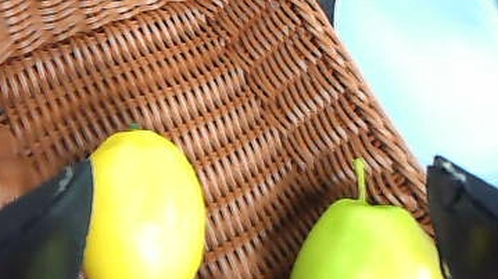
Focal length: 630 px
Query: Does the distance between the wicker basket @ [164, 17] and the gripper's forward line stay within 3.7 centimetres?
Result: no
Query: To end up at the plate @ [482, 86], does the lemon @ [143, 256] have to move farther from the camera or closer to it?
Result: farther
Query: Horizontally in the image, is the lemon @ [143, 256] on the left or the right of the plate @ [482, 86]?
Result: left
Query: If the robot picked up the plate @ [482, 86], which way would it have to carry it in the image to reach the lemon @ [143, 256], down or up?
Result: down
